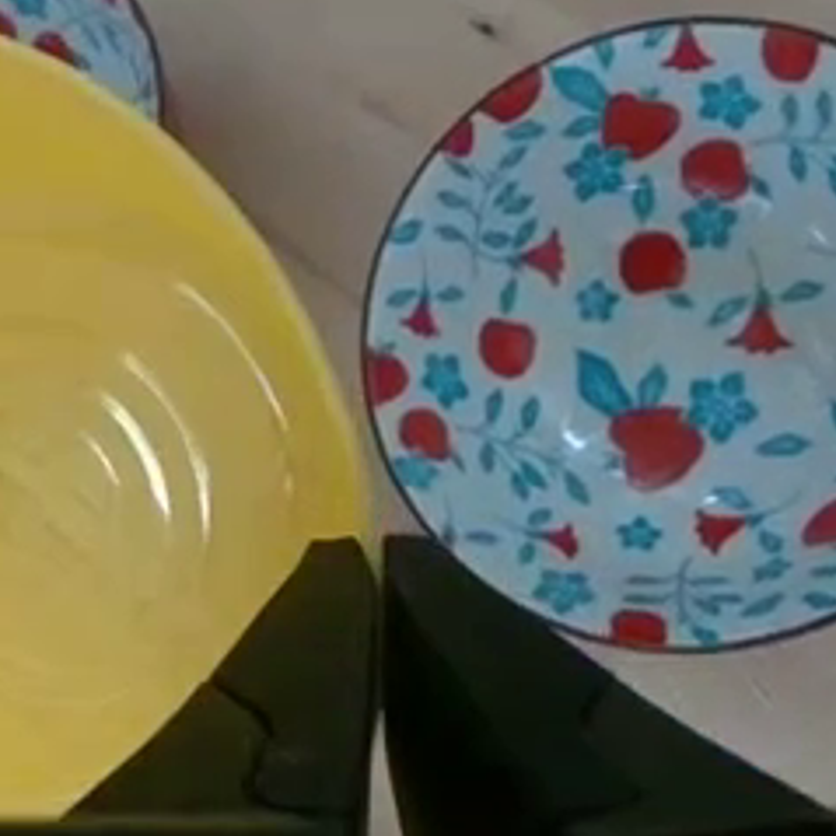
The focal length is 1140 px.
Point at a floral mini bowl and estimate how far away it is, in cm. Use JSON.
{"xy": [701, 330], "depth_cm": 25.3}
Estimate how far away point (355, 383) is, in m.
0.298
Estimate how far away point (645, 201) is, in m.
0.253
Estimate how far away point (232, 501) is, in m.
0.145
